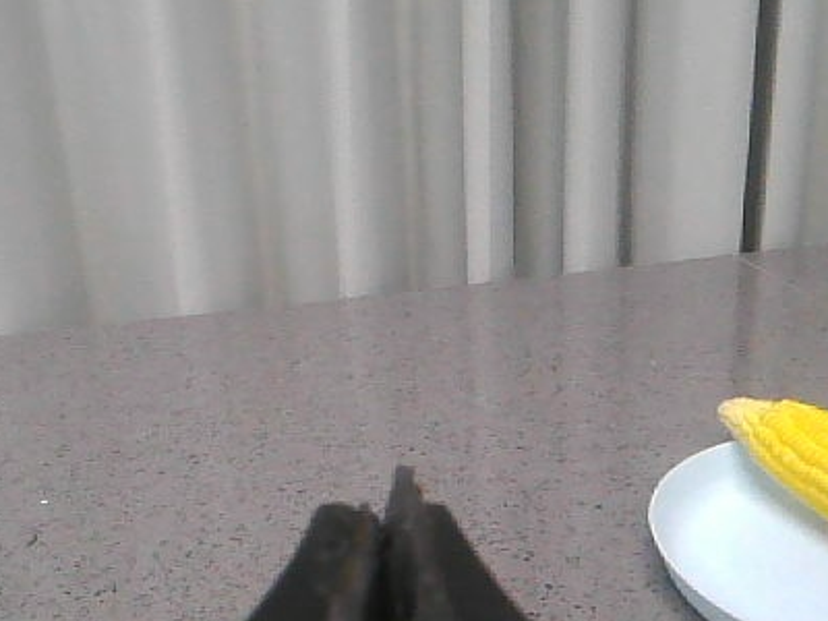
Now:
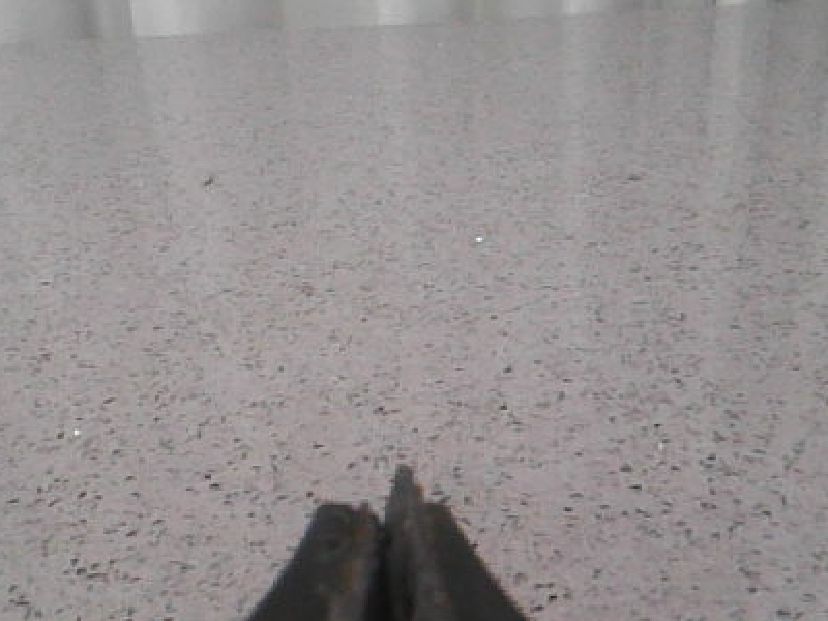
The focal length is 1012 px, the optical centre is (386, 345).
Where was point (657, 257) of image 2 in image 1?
hidden
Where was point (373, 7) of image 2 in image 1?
[173, 300]
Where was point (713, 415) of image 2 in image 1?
out of view
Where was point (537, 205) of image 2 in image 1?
hidden
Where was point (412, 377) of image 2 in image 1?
out of view
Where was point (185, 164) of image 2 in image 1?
[10, 519]
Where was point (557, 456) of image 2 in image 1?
out of view
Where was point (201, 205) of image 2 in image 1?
[29, 573]
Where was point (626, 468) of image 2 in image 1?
out of view
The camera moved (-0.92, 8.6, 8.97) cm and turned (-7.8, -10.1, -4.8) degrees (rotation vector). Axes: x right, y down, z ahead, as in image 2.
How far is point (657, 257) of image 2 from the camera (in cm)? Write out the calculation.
Same point in image 1: hidden, so can't triangulate
Estimated depth ≈ 34.8 cm
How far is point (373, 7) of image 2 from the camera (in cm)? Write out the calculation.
Same point in image 1: (173, 300)
Lens distortion: small
With the camera's turn undone = (173, 300) rotated by (7.8, 10.1, 4.8) degrees = (363, 152)
Shift in y = 152 - 7 = 145 px
Pixels from centre = 152 - 345 = -193 px
Depth = (focal length × move down - pixels from centre × move ahead) / shift = (1012 × 8.6 - (-193) × 8.97) / 145 = (8703.2 - (-1731.21)) / 145 = 10434.41 / 145 = 72.0 cm
